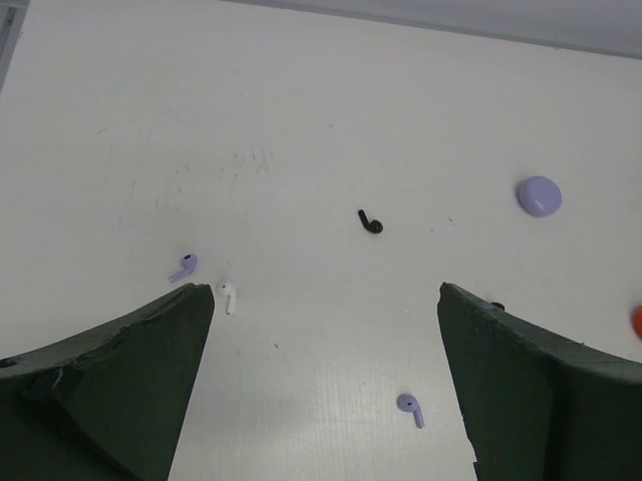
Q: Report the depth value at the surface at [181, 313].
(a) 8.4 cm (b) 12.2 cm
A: b
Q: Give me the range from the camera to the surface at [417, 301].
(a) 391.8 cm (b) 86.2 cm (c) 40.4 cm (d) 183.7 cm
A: c
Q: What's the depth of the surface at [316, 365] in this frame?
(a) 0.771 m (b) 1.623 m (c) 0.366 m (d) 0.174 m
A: c
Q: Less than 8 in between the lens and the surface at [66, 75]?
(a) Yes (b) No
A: b
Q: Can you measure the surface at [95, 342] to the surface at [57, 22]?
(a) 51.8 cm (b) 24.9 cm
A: a
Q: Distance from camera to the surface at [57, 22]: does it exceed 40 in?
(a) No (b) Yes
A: a
